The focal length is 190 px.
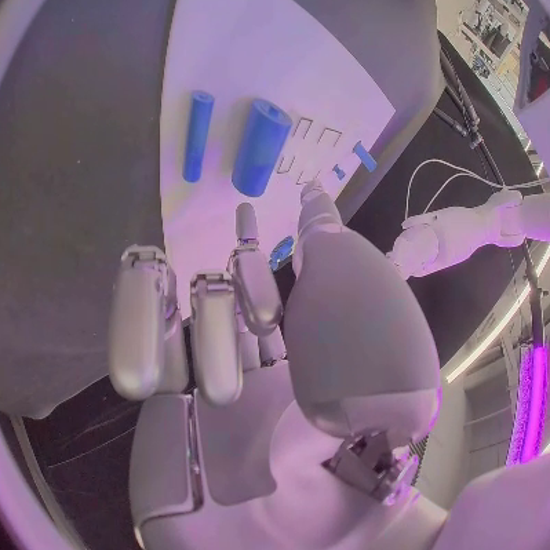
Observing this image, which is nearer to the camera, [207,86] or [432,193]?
[207,86]

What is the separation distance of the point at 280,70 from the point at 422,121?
0.667 meters

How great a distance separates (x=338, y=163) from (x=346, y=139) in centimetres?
4.1

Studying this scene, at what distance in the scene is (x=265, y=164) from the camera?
0.132 m

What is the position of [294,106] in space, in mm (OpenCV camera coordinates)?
(15, -119, 136)

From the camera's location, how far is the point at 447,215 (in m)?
0.296

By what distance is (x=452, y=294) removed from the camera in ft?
2.470

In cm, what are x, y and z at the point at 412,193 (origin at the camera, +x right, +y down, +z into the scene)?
(54.2, -24.9, 57.6)

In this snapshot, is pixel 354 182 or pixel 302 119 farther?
pixel 354 182

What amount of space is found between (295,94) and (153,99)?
111 mm

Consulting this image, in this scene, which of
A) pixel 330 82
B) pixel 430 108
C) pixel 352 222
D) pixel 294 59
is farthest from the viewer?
pixel 352 222

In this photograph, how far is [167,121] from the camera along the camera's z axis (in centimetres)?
8.7

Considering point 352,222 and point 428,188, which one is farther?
point 352,222

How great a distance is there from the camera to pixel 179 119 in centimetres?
9.1

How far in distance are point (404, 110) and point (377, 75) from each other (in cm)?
21.8

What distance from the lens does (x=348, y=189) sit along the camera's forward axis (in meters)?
0.428

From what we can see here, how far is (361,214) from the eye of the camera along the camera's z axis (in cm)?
73.7

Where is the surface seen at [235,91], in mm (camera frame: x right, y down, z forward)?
(-29, -97, 98)

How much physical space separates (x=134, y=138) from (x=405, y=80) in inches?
14.99

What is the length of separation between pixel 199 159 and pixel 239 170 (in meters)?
0.038

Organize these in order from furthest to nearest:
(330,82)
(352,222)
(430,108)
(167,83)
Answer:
(352,222)
(430,108)
(330,82)
(167,83)

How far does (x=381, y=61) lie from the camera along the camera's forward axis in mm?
138

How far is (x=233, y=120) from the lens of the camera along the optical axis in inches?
4.56
